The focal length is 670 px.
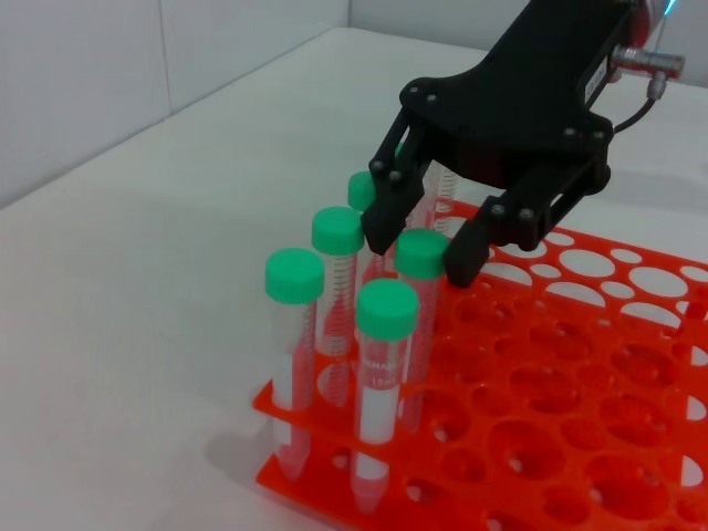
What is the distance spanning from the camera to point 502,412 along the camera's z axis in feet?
0.874

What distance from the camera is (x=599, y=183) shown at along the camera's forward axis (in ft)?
0.842

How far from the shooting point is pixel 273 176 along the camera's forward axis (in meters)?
0.532

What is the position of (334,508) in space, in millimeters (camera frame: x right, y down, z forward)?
(-5, 97, 275)

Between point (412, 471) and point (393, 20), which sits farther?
point (393, 20)

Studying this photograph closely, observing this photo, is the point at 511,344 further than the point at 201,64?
No

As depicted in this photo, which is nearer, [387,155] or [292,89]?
[387,155]

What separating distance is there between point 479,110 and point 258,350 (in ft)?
0.590

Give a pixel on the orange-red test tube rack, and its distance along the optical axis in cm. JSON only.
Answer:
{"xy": [575, 420], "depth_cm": 26.3}

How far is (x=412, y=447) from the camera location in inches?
9.81

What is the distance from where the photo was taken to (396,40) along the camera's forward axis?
2.803 ft

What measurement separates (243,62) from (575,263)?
42.6 cm

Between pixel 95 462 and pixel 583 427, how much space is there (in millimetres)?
206

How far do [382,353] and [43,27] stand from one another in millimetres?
377

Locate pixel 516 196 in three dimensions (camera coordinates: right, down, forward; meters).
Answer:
(0.060, -0.026, 0.239)

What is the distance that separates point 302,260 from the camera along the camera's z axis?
23.6 cm

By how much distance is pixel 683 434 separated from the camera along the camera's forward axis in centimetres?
26.5

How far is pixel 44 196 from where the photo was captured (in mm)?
488
